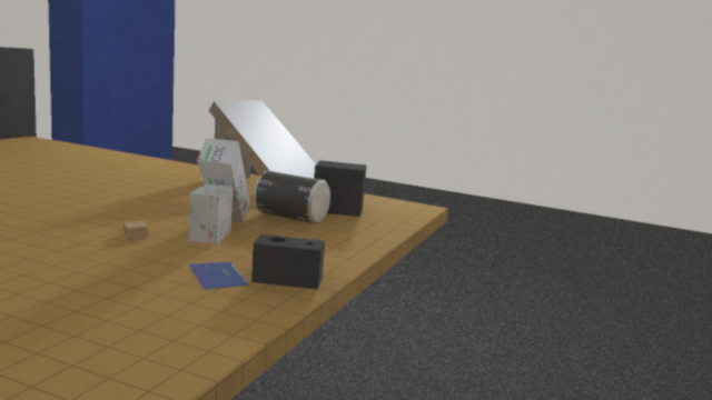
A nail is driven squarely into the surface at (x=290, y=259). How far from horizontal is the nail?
0°
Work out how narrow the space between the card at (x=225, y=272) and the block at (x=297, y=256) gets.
0.2 inches
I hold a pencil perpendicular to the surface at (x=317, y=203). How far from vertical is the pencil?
90°
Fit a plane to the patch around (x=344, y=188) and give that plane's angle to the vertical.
0°
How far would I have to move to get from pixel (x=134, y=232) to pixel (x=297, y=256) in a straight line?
10.9 inches
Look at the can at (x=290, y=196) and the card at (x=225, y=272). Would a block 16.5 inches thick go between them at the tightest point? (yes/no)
No
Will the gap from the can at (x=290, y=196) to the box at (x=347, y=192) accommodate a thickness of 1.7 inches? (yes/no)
No
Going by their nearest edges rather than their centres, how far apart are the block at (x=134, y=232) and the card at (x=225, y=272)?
5.0 inches
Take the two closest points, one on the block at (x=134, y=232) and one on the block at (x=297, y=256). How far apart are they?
7.8 inches
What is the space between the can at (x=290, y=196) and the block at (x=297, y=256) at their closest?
8.7 inches
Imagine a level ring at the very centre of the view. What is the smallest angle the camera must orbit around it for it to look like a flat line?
13°
